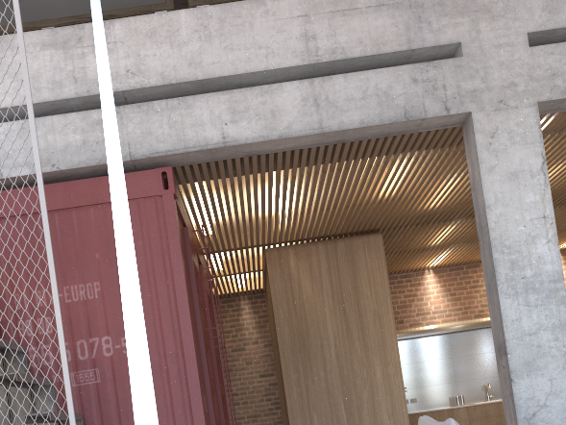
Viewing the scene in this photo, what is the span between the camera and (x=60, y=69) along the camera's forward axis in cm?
706

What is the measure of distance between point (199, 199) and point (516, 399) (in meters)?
3.61

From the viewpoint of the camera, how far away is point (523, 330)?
6.62 m

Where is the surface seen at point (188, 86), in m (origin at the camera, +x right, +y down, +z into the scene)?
(-0.76, -0.99, 7.14)

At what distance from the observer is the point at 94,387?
21.6 ft

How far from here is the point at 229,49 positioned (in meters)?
7.12

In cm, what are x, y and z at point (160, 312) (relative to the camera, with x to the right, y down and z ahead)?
(-98, 79, 672)

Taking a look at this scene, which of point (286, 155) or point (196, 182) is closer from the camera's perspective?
point (286, 155)

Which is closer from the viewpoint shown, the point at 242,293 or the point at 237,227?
the point at 237,227

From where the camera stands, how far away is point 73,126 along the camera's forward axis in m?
6.95

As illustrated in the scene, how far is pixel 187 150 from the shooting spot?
692 cm

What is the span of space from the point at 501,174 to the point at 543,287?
953 millimetres

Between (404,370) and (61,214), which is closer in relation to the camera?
(61,214)

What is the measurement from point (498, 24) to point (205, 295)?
14.2 ft

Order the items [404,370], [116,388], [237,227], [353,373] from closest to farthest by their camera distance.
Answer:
[116,388], [237,227], [353,373], [404,370]

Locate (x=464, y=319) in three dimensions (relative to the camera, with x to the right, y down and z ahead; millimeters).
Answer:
(3129, 1821, 14548)

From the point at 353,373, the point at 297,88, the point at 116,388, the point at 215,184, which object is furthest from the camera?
the point at 353,373

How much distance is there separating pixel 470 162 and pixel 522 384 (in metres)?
1.86

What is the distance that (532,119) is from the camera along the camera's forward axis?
7.02 meters

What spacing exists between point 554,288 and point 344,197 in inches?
114

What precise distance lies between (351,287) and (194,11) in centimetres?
452

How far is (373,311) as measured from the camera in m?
10.6

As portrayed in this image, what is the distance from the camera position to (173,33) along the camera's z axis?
714 centimetres
